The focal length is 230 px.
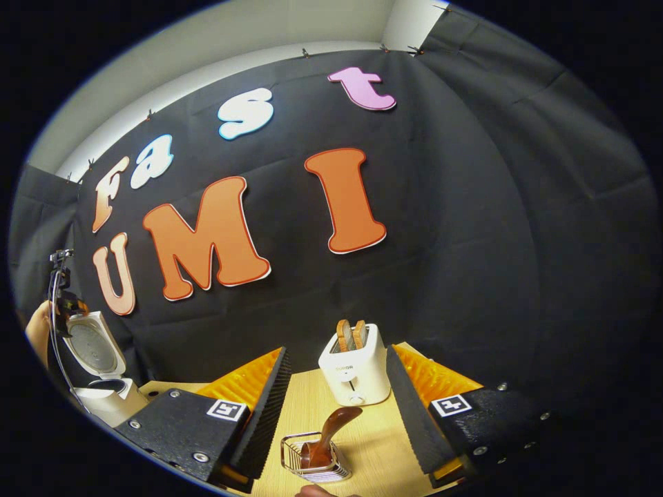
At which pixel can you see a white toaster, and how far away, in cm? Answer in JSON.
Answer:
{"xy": [355, 366], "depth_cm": 37.9}

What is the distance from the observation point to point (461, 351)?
1.876 feet

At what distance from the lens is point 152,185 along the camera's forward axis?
54.1 centimetres

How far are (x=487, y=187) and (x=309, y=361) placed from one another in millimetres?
822

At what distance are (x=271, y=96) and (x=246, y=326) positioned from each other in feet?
2.847

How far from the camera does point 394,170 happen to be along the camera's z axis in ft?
1.969

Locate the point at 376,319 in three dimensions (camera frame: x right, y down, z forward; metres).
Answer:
(0.136, 0.245, 0.636)

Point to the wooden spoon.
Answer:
(324, 433)

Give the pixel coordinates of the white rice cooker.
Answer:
(108, 402)

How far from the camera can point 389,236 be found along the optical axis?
0.612 meters

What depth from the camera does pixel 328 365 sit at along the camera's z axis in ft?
1.293

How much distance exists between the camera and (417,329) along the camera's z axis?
66.9 cm

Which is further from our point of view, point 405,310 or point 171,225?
point 405,310

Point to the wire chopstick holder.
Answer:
[295,464]

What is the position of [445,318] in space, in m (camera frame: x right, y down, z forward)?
(0.366, 0.254, 0.613)

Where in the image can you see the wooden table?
(371, 442)

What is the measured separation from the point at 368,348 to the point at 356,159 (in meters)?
0.554

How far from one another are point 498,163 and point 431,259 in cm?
42.3

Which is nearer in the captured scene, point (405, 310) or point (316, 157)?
point (316, 157)

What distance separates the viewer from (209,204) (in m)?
0.546

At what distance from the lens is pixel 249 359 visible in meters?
0.588

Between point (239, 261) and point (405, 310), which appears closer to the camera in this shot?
point (239, 261)
